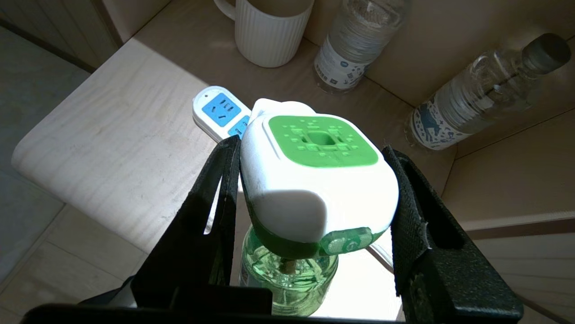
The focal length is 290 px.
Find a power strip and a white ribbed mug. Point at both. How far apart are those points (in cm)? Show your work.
Power strip: pixel (222, 115), depth ≈ 34.7 cm
White ribbed mug: pixel (270, 19), depth ≈ 33.0 cm
Gap in the image plane ≈ 12.2 cm
Depth gap = 34.7 − 33.0 = 1.7 cm
Straight-line distance = √(gap in the image plane² + depth gap²) = √(12.2² + 1.7²) = 12.3 cm
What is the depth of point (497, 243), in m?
0.318
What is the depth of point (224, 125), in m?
0.344
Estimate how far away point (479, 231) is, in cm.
31.9
